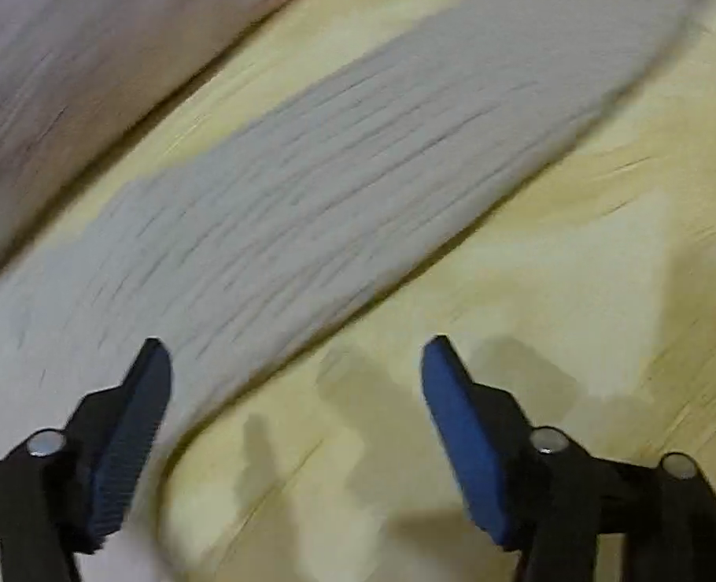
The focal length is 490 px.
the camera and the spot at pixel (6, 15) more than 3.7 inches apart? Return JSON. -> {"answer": true}
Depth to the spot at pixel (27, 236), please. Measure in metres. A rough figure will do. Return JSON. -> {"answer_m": 0.25}
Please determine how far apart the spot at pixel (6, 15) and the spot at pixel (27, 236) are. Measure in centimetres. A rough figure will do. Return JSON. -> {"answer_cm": 14}
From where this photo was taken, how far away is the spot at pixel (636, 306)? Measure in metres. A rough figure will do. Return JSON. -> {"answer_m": 0.13}
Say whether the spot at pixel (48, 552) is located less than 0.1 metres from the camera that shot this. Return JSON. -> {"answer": true}
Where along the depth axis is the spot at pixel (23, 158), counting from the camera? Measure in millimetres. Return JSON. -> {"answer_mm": 211}
